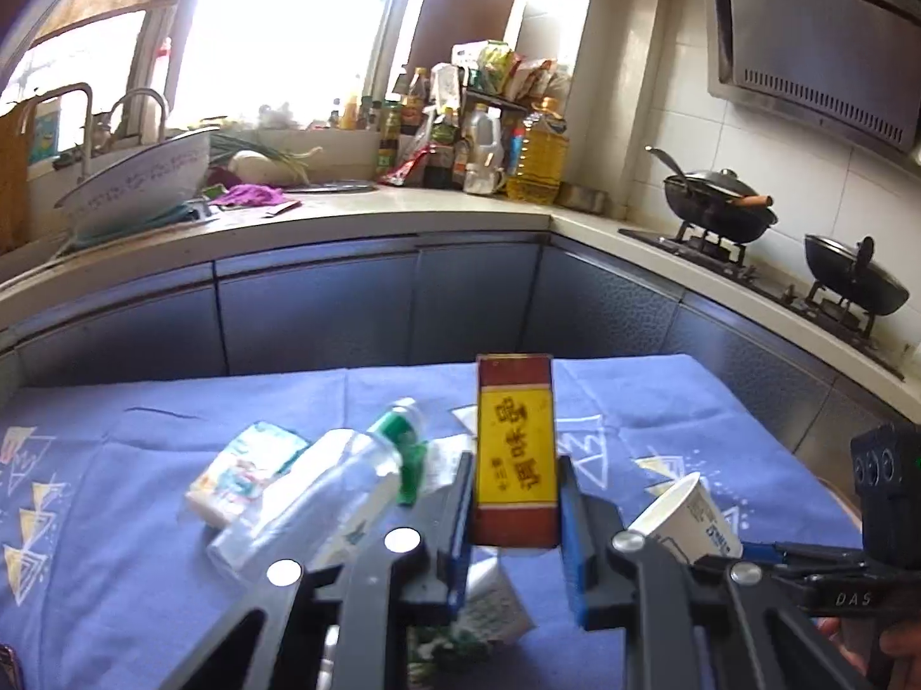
[INFO] the seasoning box located at 516,448 measured length: 5.9 centimeters
[INFO] the seasoning box located at 516,448 width estimate: 2.4 centimeters
[INFO] true distance the seasoning box located at 516,448 to the blue tablecloth located at 666,407: 37.2 centimeters
[INFO] closer to viewer the blue tablecloth located at 666,407 vs the seasoning box located at 516,448: the seasoning box
